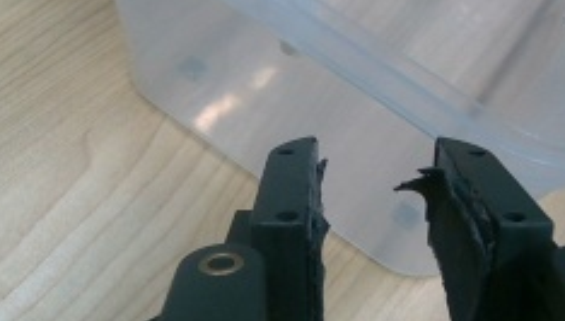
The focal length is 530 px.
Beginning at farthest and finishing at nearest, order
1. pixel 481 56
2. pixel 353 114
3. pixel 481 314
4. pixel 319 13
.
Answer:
pixel 481 56 → pixel 353 114 → pixel 319 13 → pixel 481 314

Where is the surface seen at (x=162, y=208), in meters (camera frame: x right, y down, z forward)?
(-0.047, 0.020, 0.216)

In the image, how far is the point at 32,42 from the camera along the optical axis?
251 millimetres

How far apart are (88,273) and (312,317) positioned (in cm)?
13.7

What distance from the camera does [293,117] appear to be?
7.42 inches

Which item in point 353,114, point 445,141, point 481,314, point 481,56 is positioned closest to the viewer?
point 481,314

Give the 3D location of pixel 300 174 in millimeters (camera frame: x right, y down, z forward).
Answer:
(4, 3, 97)

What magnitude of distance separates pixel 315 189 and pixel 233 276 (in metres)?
0.030

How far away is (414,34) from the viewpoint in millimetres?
286

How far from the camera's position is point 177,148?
0.759ft

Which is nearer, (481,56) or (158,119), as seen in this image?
(158,119)

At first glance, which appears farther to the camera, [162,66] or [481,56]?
[481,56]

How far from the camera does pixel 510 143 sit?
124mm

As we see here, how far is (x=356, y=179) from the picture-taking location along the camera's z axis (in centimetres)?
22.9

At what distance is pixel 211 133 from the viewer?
225 millimetres

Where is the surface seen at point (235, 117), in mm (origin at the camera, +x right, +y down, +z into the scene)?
(-17, -16, 206)

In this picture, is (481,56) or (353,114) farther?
(481,56)

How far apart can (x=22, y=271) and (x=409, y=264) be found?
147 mm

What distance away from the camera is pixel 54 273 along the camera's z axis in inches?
7.78

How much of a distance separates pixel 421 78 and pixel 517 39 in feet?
0.657

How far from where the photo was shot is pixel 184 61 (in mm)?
202

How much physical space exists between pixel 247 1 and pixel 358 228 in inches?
4.36

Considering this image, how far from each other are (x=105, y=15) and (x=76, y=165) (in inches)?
3.26
